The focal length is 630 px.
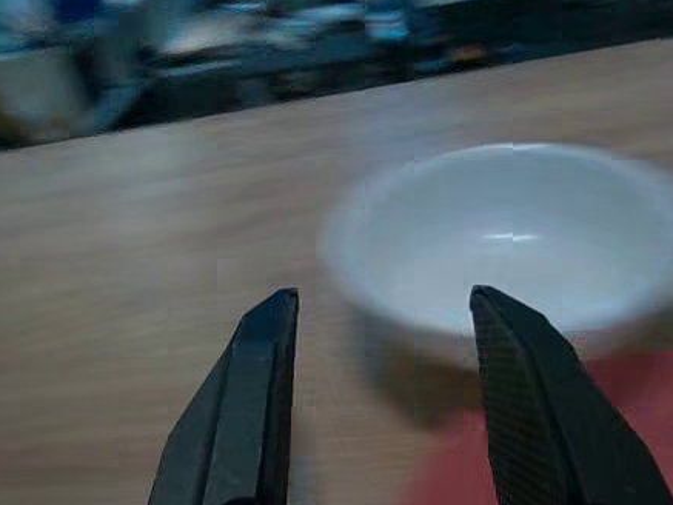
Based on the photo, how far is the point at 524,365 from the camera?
8.5 cm

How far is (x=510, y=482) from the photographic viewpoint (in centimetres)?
8.6

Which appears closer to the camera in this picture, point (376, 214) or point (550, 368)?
point (550, 368)

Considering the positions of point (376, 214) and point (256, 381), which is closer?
point (256, 381)

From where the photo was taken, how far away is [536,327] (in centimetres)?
9.2

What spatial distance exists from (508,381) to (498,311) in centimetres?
1.3

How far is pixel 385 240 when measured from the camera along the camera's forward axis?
12.71 inches

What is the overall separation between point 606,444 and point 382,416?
20.5 centimetres

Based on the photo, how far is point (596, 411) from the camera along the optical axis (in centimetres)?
7.7

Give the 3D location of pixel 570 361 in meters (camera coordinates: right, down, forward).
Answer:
(0.031, 0.014, 0.085)

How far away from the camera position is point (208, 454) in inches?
2.83

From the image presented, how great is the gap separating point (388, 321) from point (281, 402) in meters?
0.185

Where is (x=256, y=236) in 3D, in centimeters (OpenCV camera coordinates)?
(-5.3, -1.1, 41.0)

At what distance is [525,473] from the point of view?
82mm

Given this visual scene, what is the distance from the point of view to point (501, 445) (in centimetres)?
9.2

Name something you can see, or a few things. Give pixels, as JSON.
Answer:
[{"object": "white bowl", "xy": [524, 244]}]
